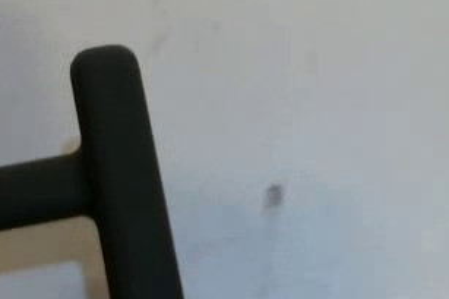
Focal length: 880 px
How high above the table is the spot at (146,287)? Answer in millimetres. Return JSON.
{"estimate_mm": 75}
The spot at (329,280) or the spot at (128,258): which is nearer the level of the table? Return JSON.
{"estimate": "spot at (329,280)"}
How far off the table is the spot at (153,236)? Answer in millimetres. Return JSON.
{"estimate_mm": 75}
